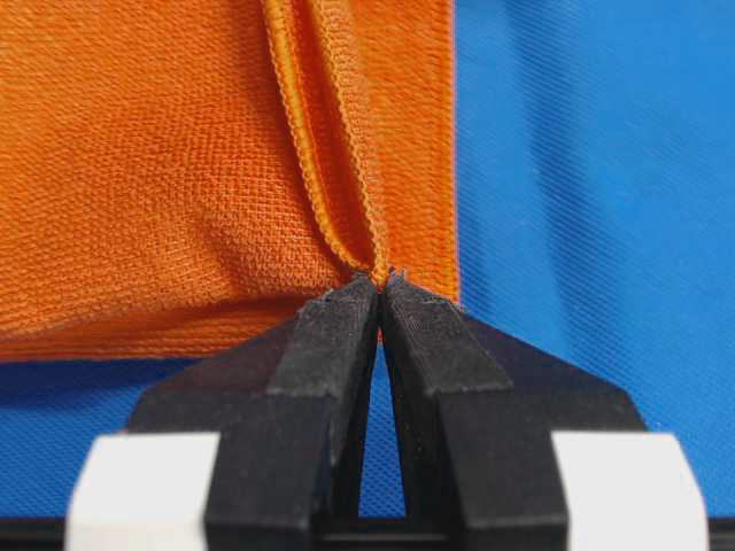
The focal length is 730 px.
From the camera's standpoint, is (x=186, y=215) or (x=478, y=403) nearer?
(x=478, y=403)

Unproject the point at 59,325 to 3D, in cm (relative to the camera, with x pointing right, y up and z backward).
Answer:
(-6.9, -1.3, -16.9)

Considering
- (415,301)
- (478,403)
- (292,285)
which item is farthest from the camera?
(292,285)

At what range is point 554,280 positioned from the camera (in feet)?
0.583

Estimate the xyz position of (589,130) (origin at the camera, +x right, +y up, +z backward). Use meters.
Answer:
(0.059, 0.036, -0.184)

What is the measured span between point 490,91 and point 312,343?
0.109 m

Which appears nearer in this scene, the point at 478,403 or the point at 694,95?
the point at 478,403

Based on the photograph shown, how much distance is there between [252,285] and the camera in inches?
6.68

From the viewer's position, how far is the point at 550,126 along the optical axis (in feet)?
0.605

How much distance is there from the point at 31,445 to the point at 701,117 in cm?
18.2

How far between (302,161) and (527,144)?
0.057 meters

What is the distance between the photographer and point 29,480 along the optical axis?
0.167 m

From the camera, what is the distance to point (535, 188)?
7.15 inches

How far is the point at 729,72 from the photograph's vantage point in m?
0.187

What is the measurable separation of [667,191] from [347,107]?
0.083 meters

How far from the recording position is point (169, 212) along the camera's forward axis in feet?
0.565

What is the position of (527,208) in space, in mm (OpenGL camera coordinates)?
(43, 15, -181)

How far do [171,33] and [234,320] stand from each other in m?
0.074

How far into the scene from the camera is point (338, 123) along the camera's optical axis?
172 millimetres

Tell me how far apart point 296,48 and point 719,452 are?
0.139 metres

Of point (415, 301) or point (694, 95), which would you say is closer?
point (415, 301)

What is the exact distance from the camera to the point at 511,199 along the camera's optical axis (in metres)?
0.181

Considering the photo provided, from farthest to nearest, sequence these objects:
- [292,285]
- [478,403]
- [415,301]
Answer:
[292,285] → [415,301] → [478,403]
